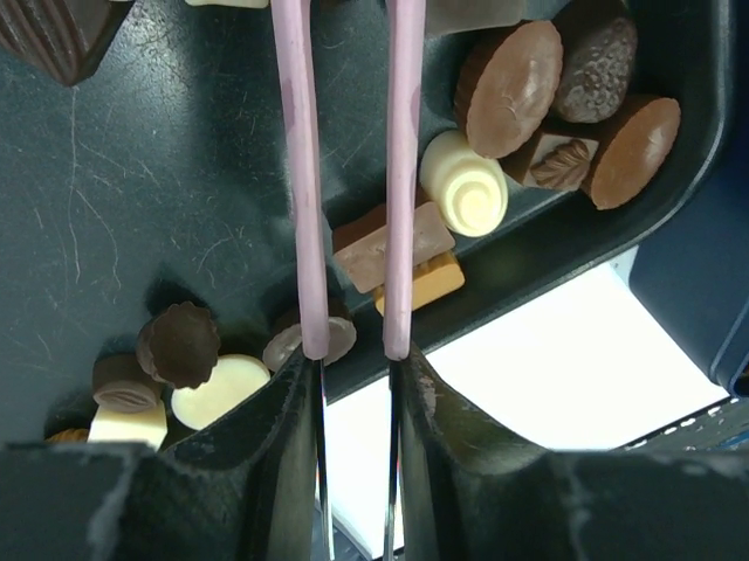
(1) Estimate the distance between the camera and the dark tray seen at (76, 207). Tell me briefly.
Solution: Somewhere near 0.149 meters.
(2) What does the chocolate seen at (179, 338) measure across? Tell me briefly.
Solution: 0.027 meters, roughly.
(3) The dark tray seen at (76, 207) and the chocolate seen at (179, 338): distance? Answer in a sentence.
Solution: The distance is about 0.052 meters.
